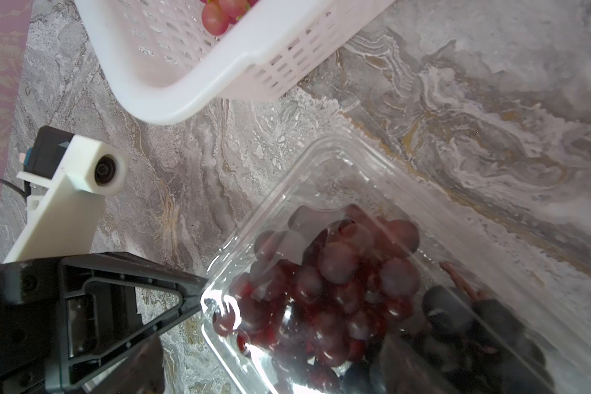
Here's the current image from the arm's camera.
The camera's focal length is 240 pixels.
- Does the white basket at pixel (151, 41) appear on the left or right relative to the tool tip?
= left
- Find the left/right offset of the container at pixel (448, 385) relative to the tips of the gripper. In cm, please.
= right: 5.3
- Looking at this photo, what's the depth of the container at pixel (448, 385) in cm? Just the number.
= 7.1
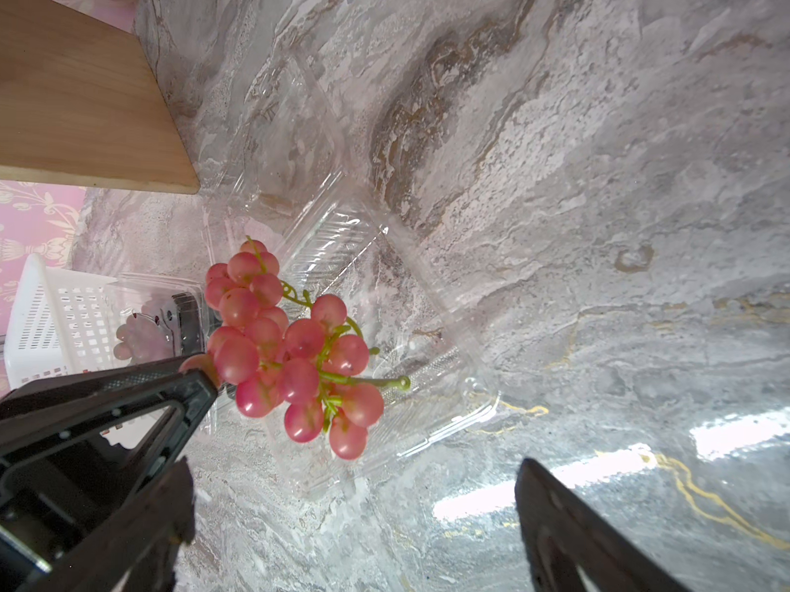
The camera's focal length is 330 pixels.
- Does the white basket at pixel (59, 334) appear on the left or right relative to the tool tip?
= left
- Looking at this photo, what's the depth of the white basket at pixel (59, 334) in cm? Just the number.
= 34.8
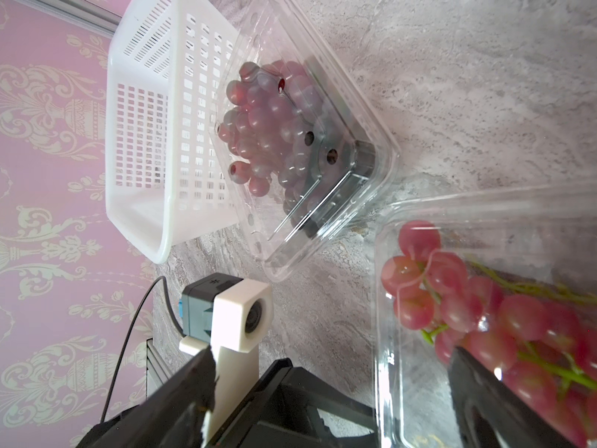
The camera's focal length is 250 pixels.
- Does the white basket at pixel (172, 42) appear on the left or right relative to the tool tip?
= left
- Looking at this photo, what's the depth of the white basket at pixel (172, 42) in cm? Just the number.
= 20.9
